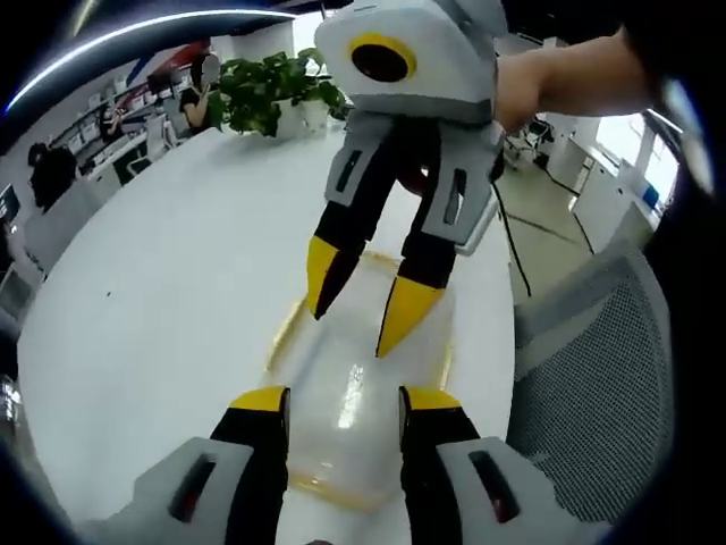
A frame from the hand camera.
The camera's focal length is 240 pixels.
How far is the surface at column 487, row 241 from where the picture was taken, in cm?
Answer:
Around 32.1 cm.
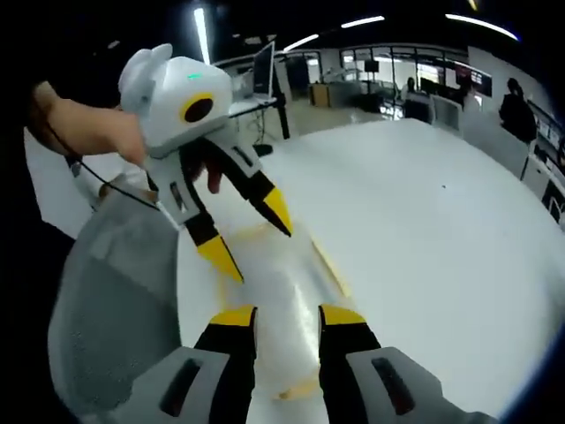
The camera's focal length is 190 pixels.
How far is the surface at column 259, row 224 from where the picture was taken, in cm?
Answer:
Around 33.7 cm.
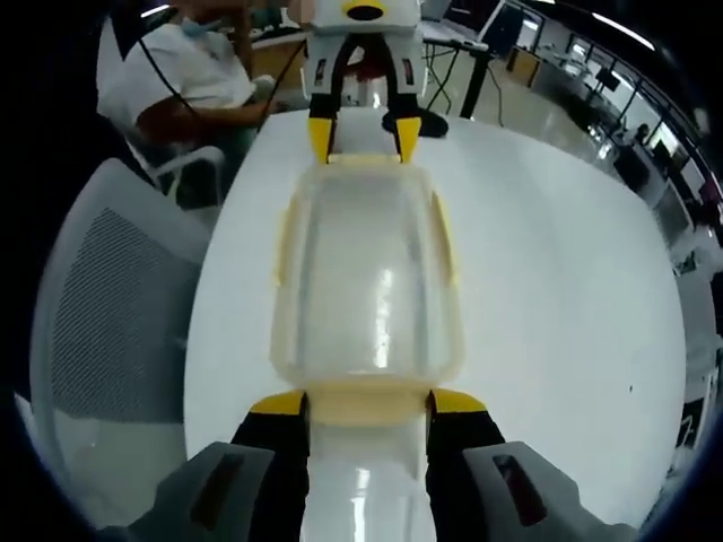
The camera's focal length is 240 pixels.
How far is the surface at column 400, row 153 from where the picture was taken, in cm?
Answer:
Around 19.4 cm.
